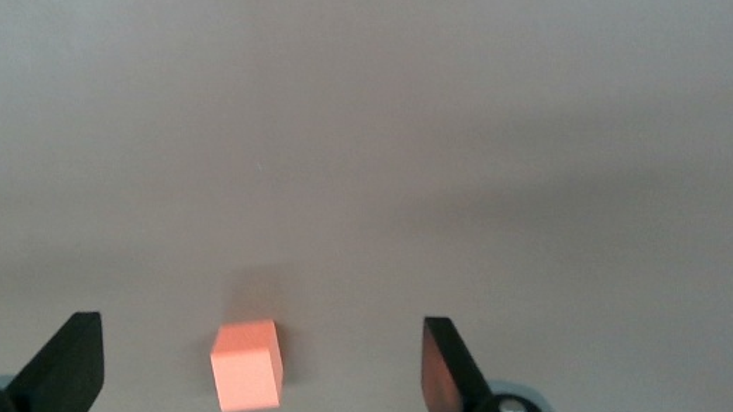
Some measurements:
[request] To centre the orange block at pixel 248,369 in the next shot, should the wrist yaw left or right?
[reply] left
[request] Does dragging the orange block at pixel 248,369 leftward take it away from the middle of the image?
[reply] yes
